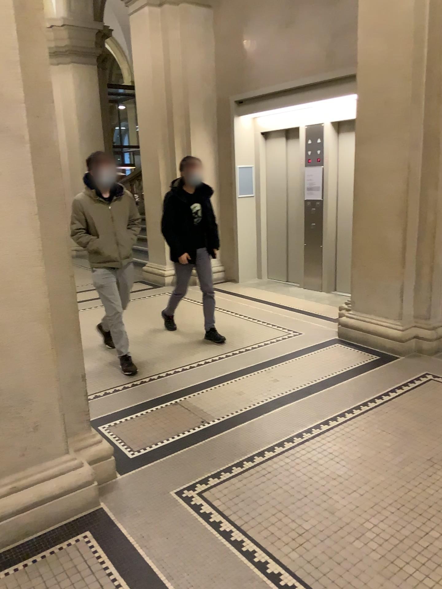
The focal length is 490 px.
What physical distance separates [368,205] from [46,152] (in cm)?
304

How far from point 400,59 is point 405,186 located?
1.02 metres

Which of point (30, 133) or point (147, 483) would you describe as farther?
point (147, 483)

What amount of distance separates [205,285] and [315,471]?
248 cm

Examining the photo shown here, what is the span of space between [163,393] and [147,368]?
58 centimetres

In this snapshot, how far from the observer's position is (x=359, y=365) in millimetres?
4059

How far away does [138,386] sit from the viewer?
385 centimetres

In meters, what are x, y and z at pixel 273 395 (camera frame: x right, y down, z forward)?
(0.40, 0.79, 3.60)

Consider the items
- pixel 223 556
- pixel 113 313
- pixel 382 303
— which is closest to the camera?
pixel 223 556

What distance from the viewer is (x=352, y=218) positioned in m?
4.59

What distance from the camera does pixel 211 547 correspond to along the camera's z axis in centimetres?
215

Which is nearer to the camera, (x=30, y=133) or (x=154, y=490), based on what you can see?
(x=30, y=133)

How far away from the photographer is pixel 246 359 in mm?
4344

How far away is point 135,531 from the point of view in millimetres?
2252

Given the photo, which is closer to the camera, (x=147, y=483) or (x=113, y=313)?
(x=147, y=483)

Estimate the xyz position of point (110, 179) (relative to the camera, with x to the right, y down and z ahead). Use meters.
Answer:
(-0.91, -0.90, 4.07)

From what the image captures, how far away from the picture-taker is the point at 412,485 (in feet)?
8.20

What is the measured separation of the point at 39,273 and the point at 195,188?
2.70 meters

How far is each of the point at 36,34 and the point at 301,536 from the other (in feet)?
8.21

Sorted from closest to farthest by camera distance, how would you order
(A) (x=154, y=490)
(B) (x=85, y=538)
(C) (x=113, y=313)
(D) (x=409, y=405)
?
1. (B) (x=85, y=538)
2. (A) (x=154, y=490)
3. (D) (x=409, y=405)
4. (C) (x=113, y=313)

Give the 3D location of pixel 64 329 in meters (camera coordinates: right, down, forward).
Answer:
(-0.78, 0.20, 2.44)

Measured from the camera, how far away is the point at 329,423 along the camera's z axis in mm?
3158

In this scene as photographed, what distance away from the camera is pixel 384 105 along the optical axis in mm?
4121
